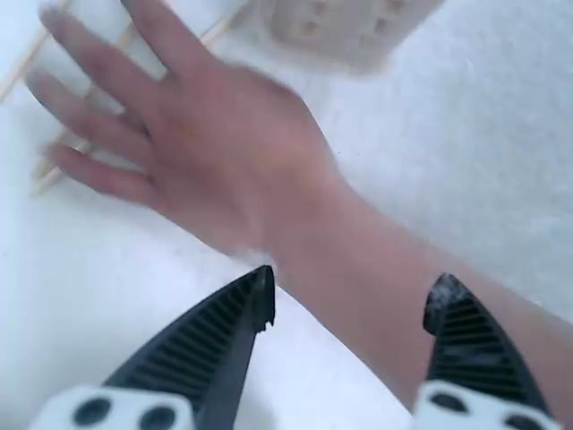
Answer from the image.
[INFO] depth order pixel [110, 359] vs pixel [219, 231] - farther: pixel [110, 359]
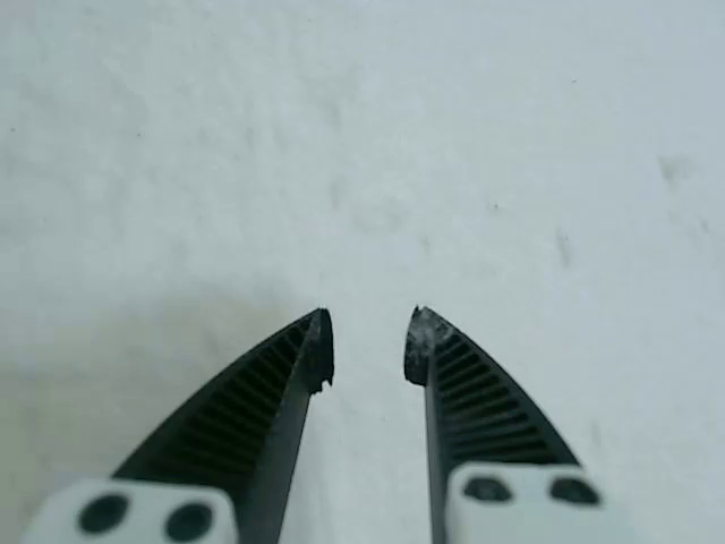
[INFO] depth order pixel [135, 207] vs pixel [425, 288] - farther: pixel [425, 288]
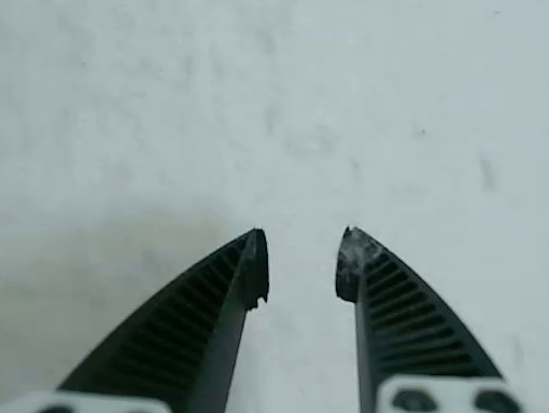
[INFO] depth order pixel [461, 289] vs pixel [13, 251] - farther: pixel [461, 289]
